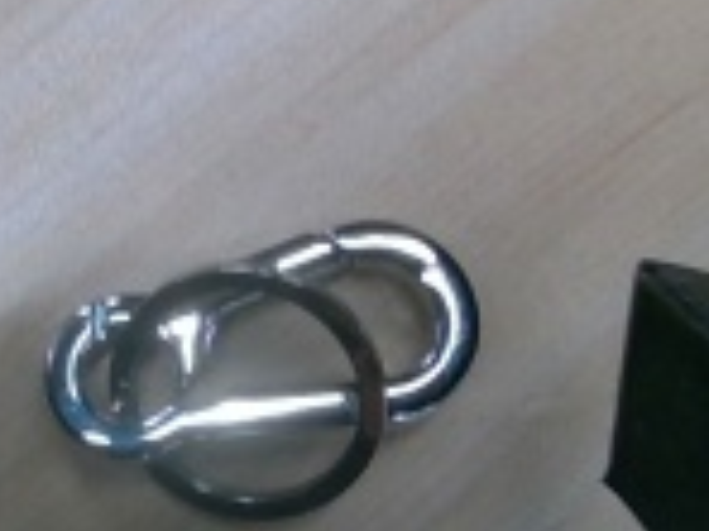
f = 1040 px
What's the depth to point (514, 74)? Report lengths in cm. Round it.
13 cm
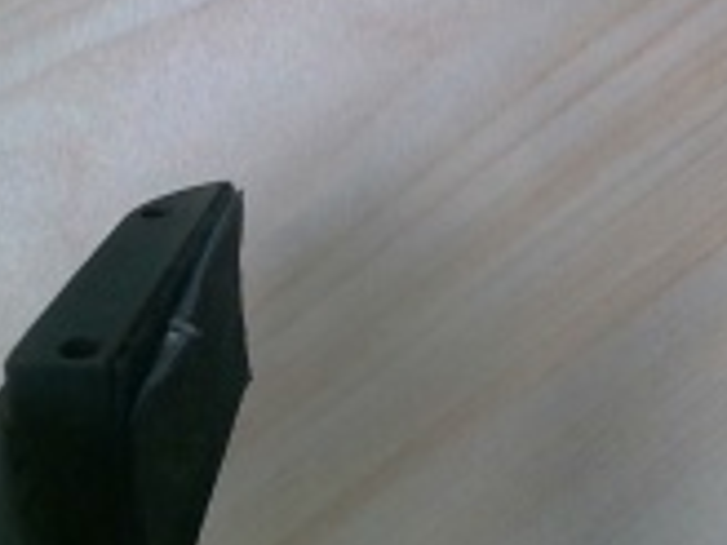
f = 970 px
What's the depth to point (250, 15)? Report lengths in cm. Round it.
14 cm
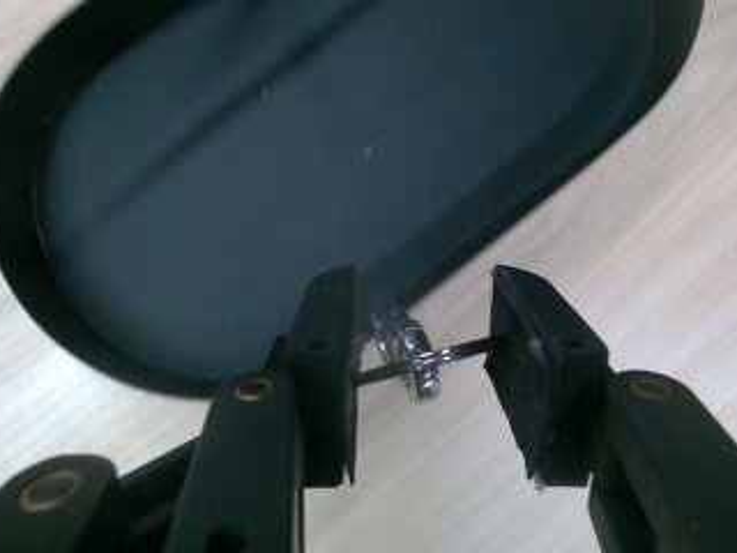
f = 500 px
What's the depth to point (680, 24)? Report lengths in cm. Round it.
22 cm
